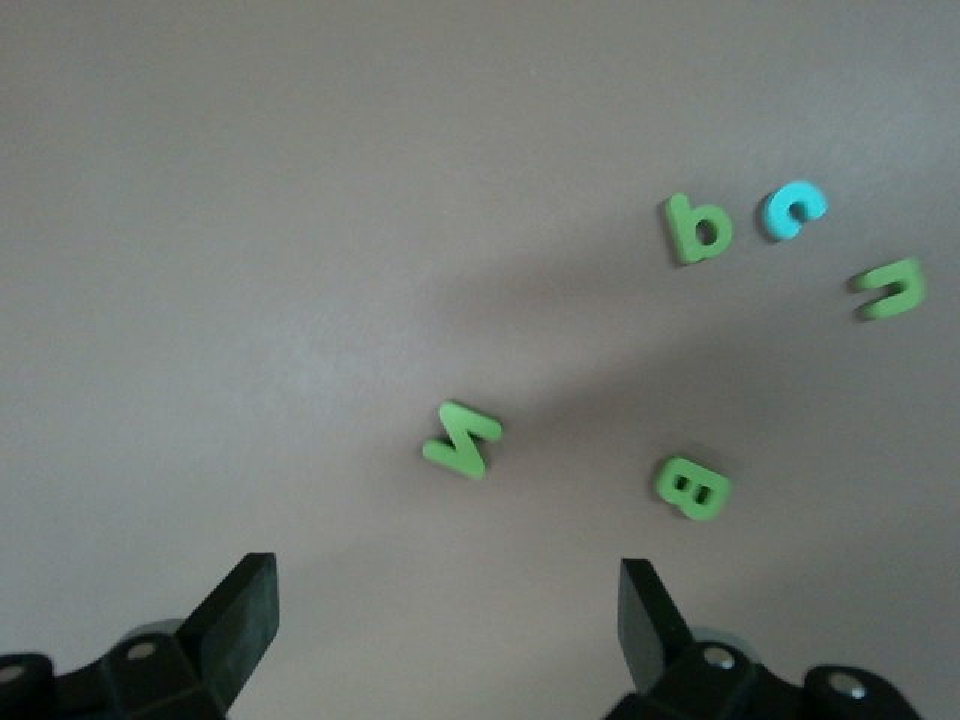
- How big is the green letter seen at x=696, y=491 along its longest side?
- 4 cm
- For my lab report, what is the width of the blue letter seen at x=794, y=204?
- 3 cm
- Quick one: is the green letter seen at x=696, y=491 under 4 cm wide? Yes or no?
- yes
